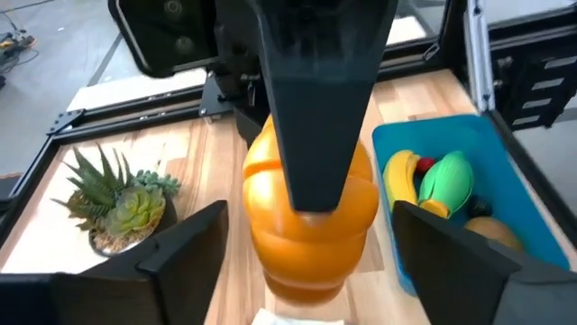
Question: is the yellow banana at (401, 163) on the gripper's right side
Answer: Yes.

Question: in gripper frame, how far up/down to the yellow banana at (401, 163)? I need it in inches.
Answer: 2.5 inches down.

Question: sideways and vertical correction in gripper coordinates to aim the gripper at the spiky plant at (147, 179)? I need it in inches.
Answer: 7.5 inches left; 3.4 inches down.

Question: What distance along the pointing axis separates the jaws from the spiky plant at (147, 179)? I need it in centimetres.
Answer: 24.2 centimetres.

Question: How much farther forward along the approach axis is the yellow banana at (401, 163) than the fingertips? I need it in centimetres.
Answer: 23.4 centimetres.

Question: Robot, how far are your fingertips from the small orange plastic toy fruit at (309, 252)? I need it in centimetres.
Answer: 2.3 centimetres.

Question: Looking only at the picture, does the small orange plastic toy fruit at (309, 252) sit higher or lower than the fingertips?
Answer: Lower.

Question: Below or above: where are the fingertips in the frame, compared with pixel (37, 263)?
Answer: Above.

